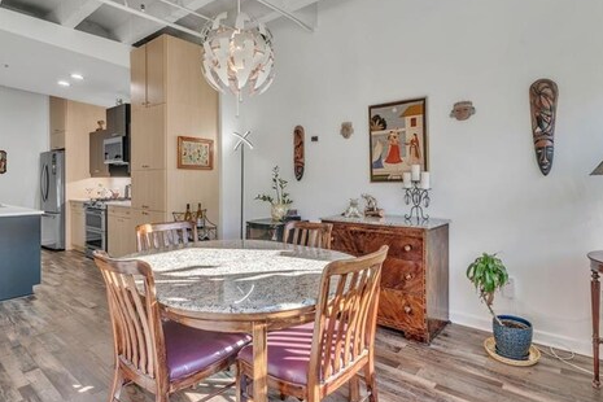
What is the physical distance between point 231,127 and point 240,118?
0.18 m

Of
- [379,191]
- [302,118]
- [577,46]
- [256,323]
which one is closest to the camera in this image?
[256,323]

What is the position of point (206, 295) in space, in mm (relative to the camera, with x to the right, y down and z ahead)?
(-381, 385, 1517)

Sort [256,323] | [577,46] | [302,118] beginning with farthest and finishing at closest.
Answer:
[302,118] > [577,46] > [256,323]

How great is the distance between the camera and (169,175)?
4246 mm

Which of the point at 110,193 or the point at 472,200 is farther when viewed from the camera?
the point at 110,193

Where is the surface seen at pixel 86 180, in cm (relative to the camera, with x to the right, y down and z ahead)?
(-381, -40, 665)

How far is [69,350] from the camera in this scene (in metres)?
2.79

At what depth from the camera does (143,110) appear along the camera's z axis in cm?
452

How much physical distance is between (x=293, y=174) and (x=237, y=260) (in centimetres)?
219

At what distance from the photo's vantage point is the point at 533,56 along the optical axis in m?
2.34

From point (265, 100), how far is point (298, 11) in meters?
1.18

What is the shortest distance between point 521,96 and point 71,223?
277 inches

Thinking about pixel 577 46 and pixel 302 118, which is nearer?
pixel 577 46

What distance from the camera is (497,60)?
2.51m

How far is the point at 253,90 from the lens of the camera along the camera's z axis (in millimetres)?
2159

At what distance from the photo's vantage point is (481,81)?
261 cm

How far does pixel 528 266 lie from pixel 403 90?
1.86m

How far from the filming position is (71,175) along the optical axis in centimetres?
641

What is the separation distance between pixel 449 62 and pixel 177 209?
11.3 feet

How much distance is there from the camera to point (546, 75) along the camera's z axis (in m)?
2.29

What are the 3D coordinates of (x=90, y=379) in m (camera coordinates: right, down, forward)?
(-1.28, 1.09, 2.39)
